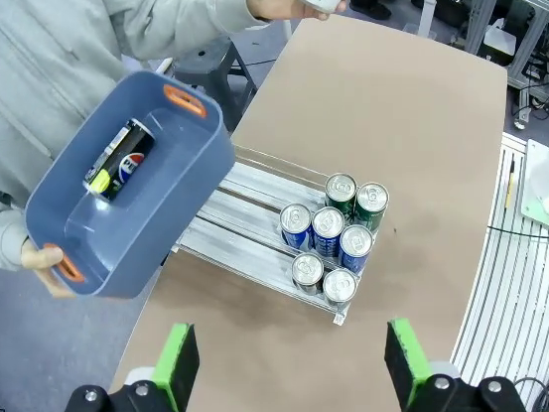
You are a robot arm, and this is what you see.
the dispenser at pixel (242, 209) z distance from camera (millimeters) = 729
dist pixel (49, 220) to the dispenser at pixel (242, 209) (millimeters) = 380
depth at pixel (373, 200) (millimeters) = 556
pixel (373, 200) distance from pixel (229, 314) (millimeters) = 343
depth of pixel (60, 328) (millimeters) = 1599
depth at pixel (229, 314) (millimeters) = 661
